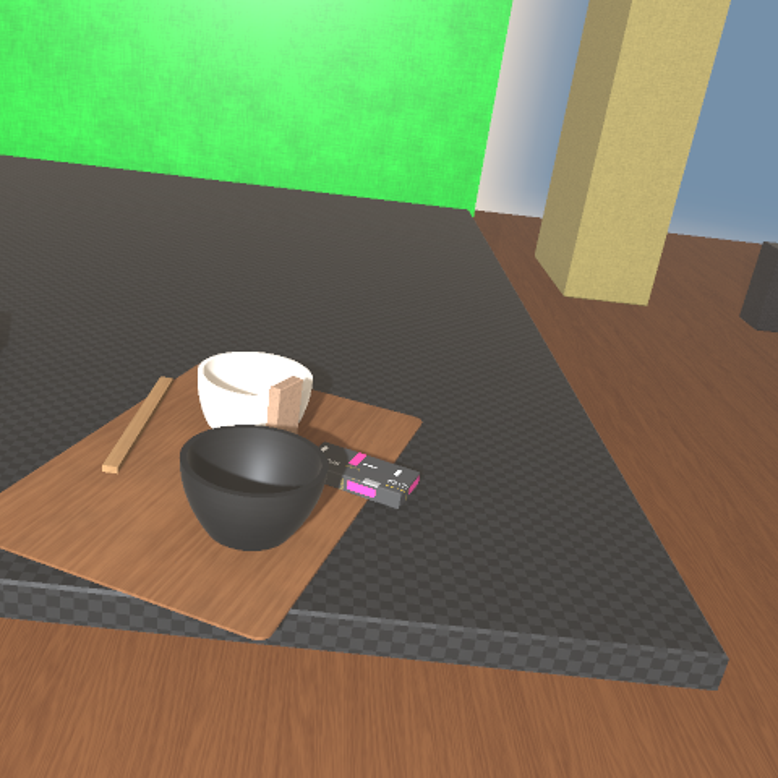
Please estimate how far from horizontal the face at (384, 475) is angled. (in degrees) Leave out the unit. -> 0
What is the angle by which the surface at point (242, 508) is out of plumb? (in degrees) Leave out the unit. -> 8
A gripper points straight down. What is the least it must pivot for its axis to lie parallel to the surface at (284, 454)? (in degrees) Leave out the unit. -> 13
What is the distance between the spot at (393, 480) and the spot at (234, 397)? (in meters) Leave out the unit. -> 0.136
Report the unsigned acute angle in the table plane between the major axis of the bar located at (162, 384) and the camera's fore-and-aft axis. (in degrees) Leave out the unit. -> 3
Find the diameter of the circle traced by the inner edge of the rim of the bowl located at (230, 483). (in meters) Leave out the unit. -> 0.086
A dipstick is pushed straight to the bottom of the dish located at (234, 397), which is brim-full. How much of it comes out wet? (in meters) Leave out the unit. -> 0.038
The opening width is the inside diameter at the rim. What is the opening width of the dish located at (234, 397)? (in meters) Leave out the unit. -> 0.084
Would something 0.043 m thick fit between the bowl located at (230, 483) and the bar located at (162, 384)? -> Yes
